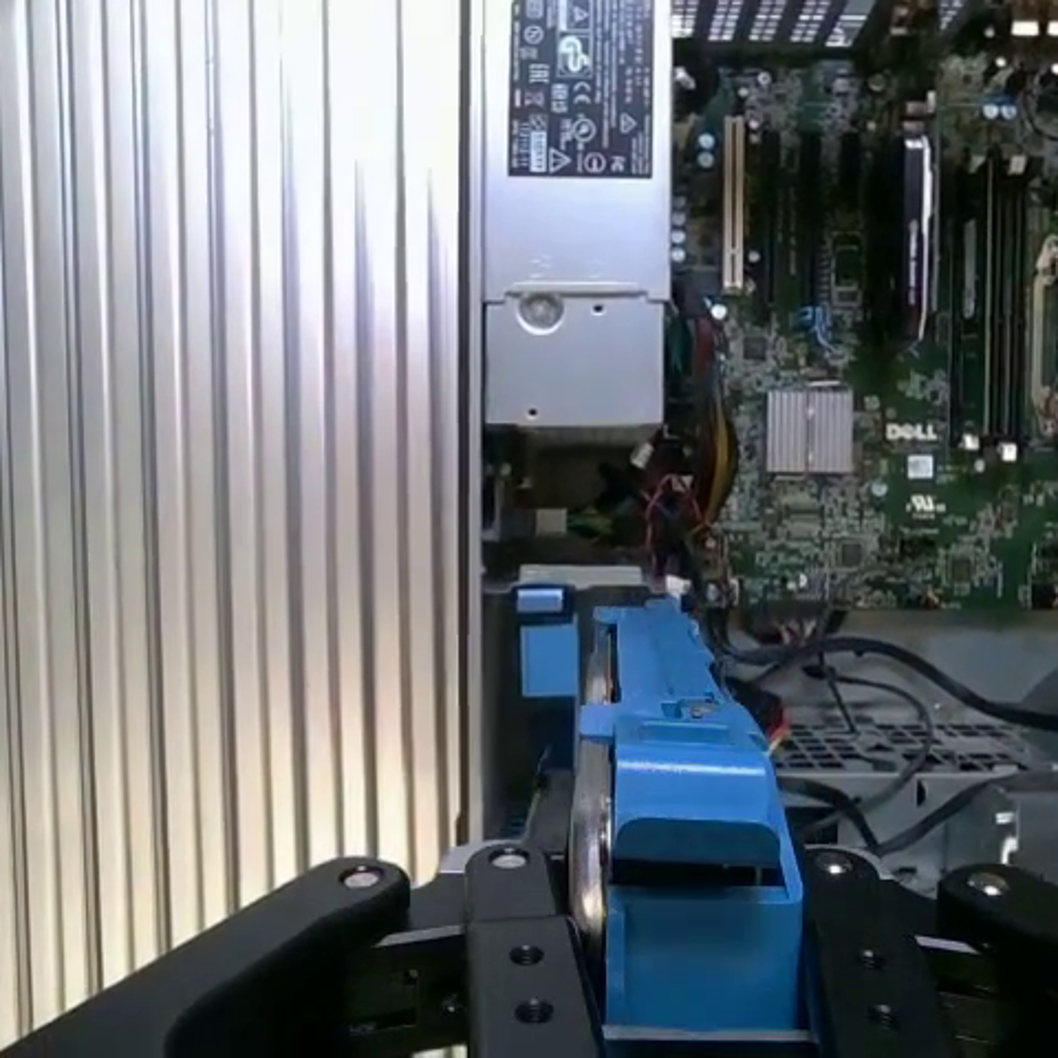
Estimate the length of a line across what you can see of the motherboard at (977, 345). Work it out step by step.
True span ≈ 28.8 cm
Endpoints: (977, 51), (977, 605)
Span in pixels = 605 - 51 = 554 px
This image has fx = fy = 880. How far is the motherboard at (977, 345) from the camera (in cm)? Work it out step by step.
Depth = focal length × true span / span in pixels = 880 × 28.8 / 554 = 45.7 cm
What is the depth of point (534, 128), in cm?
30.6
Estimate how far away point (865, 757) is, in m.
0.410
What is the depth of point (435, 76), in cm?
47.4
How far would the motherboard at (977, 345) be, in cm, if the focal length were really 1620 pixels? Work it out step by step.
Depth = focal length × true span / span in pixels = 1620 × 28.8 / 554 = 84.2 cm
